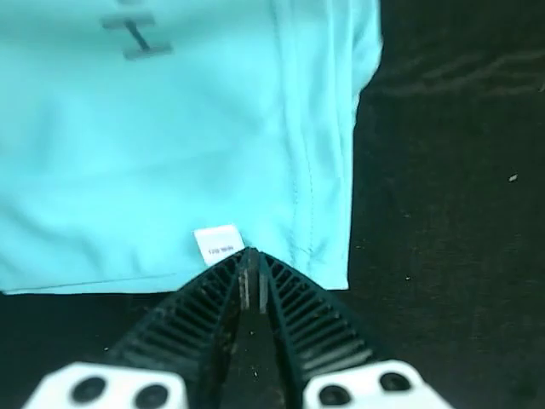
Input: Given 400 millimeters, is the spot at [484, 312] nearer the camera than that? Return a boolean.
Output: True
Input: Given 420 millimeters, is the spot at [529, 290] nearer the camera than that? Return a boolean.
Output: True
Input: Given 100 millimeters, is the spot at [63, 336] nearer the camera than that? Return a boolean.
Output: False
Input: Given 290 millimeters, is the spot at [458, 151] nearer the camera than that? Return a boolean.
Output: True
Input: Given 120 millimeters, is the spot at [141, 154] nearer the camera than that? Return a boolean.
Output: False
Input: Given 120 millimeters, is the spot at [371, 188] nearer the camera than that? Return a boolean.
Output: False
